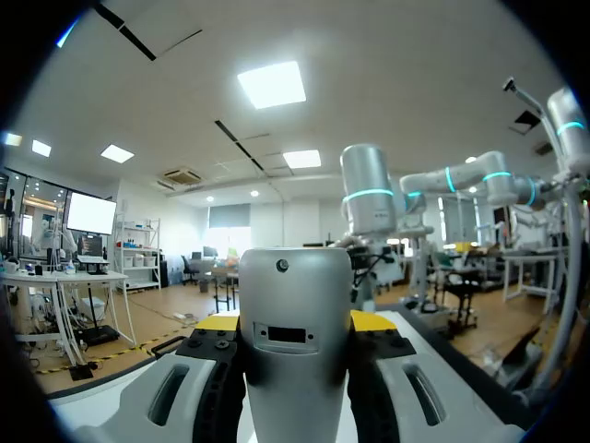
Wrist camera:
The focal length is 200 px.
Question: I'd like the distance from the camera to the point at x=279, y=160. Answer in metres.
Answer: about 3.414m

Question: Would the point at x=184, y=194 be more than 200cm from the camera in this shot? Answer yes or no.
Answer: yes

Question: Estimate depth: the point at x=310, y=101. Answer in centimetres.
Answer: about 191.9cm

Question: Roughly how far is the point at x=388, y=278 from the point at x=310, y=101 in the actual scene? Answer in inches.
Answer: about 87.6in

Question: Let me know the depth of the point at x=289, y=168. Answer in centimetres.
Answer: about 377.8cm

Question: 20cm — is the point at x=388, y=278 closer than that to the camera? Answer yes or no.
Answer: no

